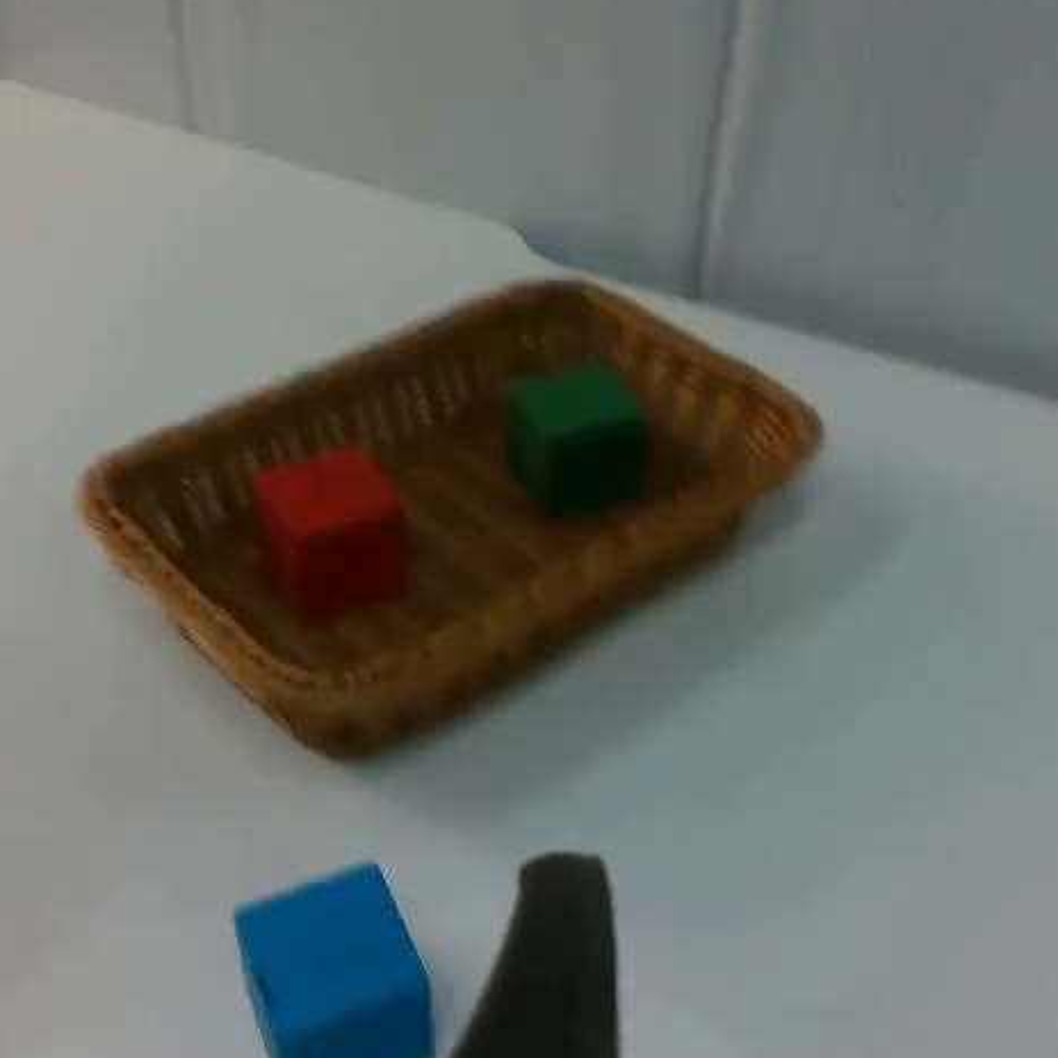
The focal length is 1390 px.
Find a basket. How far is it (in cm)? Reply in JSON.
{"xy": [507, 609], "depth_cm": 52.2}
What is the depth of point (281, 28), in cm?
90.4
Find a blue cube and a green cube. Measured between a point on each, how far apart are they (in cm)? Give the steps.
Blue cube: pixel (331, 958), depth ≈ 42.7 cm
Green cube: pixel (578, 427), depth ≈ 61.8 cm
Difference across the image ≈ 20.4 cm
Depth difference = 61.8 - 42.7 = 19.1 cm
Distance = sqrt(difference across the image^2 + depth difference^2) = sqrt(20.4^2 + 19.1^2) = 27.9 cm
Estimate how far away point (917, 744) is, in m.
0.555
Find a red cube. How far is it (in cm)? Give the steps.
Location: (336, 534)
Opposite edges: (314, 459), (352, 607)
Size in pixels = sqrt((352 - 314)^2 + (607 - 459)^2) = 153 px
Physical size ≈ 6.5 cm
Depth = focal length * physical size / size in pixels = 1390 * 6.5 / 153 = 59.1 cm
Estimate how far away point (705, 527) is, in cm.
57.5
